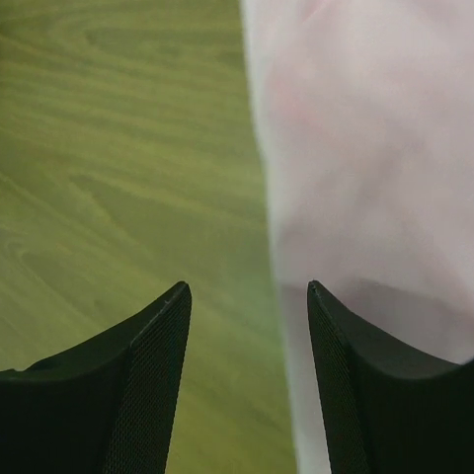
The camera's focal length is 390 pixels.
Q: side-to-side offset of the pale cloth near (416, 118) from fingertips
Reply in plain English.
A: The horizontal offset in the image from the tool tip to the pale cloth near (416, 118) is 2.5 inches right.
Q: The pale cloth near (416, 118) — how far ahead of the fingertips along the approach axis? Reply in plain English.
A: Counting only the direction the gripper points, the pale cloth near (416, 118) is ahead of the jaw tips by 1.8 inches.
